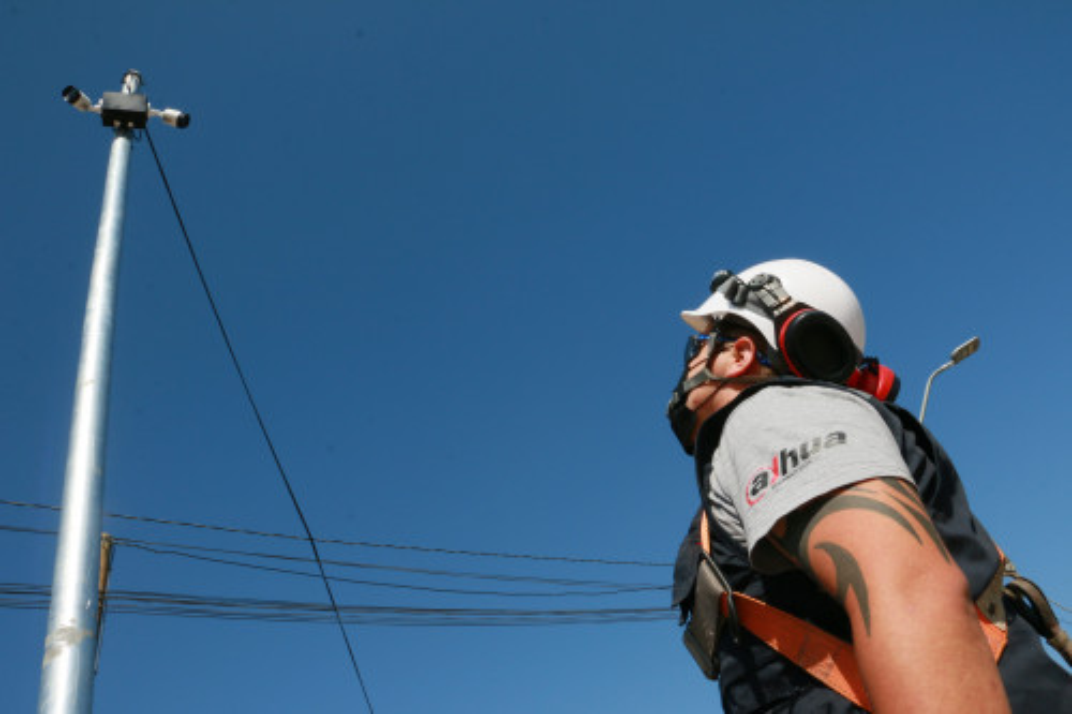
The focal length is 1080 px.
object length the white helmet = 0.3 m
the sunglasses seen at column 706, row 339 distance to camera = 1.7 m
